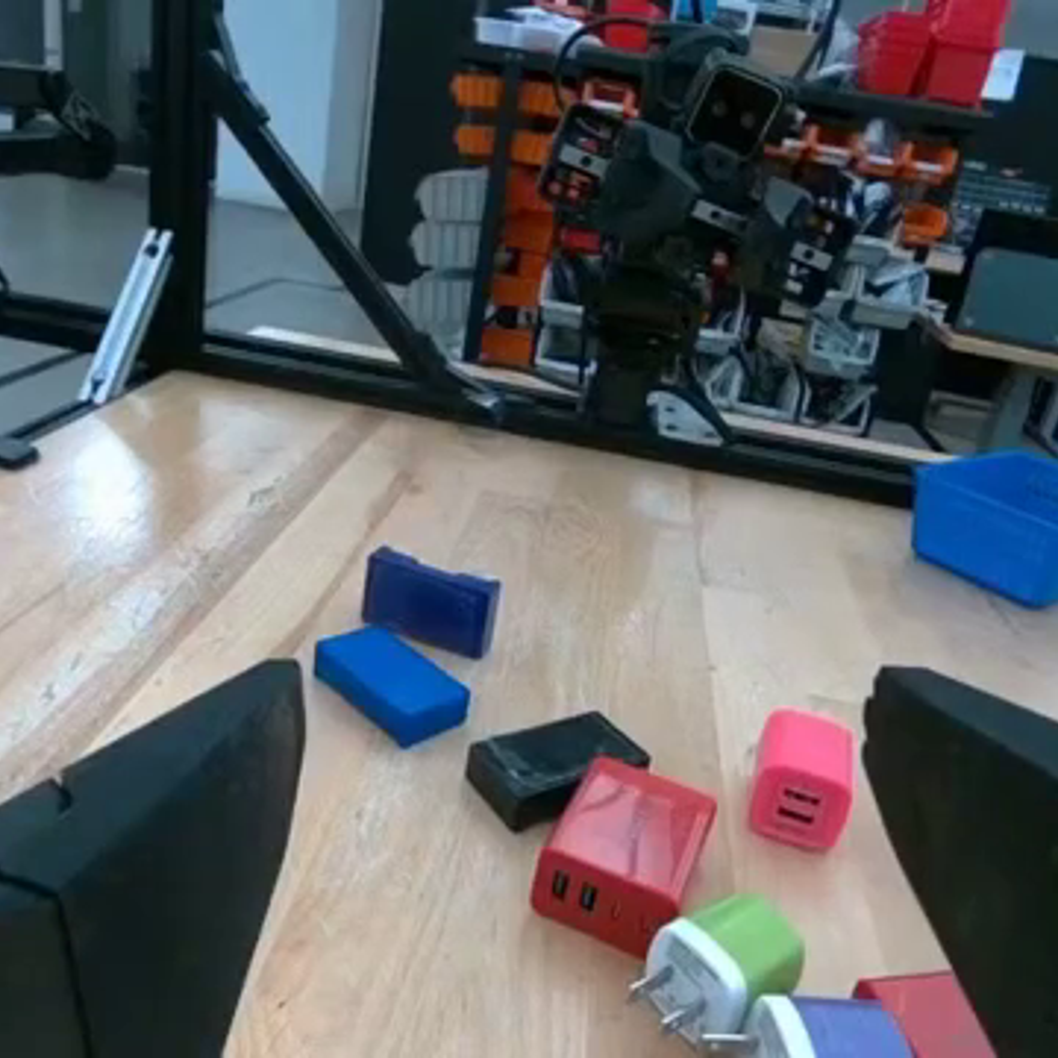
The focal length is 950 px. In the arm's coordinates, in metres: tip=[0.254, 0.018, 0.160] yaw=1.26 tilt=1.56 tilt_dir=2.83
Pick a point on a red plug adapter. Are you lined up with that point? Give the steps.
Red plug adapter: pixel (630, 836)
Spot straight below the gripper: below the image
Gap right in the image ≈ 0.056 m
Gap up in the image ≈ 0.149 m
Image right, in the arm's axes = (cos(yaw), sin(yaw)) = (cos(1.26), sin(1.26)) = (0.306, 0.952)
Image up, in the arm's axes = (-sin(yaw), cos(yaw)) = (-0.952, 0.306)
Move = gap right × image right + gap up × image up = 0.056 × (0.306, 0.952) + 0.149 × (-0.952, 0.306) = (-0.125, 0.099) m
New position = tip + move = (0.254, 0.018) + (-0.125, 0.099) = (0.129, 0.117) m
Distance to move = √((-0.125)² + 0.099²) = 0.159 m
Lined up (within 0.02 m)? 0.159 ≥ 0.02, so no
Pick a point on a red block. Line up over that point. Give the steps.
Red block: pixel (924, 997)
Spot straight below the gripper: below the image
Gap right in the image ≈ 0.133 m
Gap up in the image ≈ 0.100 m
Image right, in the arm's axes = (cos(yaw), sin(yaw)) = (cos(1.26), sin(1.26)) = (0.306, 0.952)
Image up, in the arm's axes = (-sin(yaw), cos(yaw)) = (-0.952, 0.306)
Move = gap right × image right + gap up × image up = 0.133 × (0.306, 0.952) + 0.100 × (-0.952, 0.306) = (-0.055, 0.157) m
New position = tip + move = (0.254, 0.018) + (-0.055, 0.157) = (0.199, 0.175) m
Distance to move = √((-0.055)² + 0.157²) = 0.166 m
Lined up already (within 0.02 m)? 0.166 ≥ 0.02, so no
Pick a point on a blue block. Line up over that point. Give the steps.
Blue block: pixel (368, 662)
Spot straight below the gripper: below the image
Gap right in the image ≈ -0.038 m
Gap up in the image ≈ 0.248 m
Image right, in the arm's axes = (cos(yaw), sin(yaw)) = (cos(1.26), sin(1.26)) = (0.306, 0.952)
Image up, in the arm's axes = (-sin(yaw), cos(yaw)) = (-0.952, 0.306)
Move = gap right × image right + gap up × image up = -0.038 × (0.306, 0.952) + 0.248 × (-0.952, 0.306) = (-0.248, 0.040) m
New position = tip + move = (0.254, 0.018) + (-0.248, 0.040) = (0.006, 0.058) m
Distance to move = √((-0.248)² + 0.040²) = 0.251 m
Lined up already (within 0.02 m)? 0.251 ≥ 0.02, so no
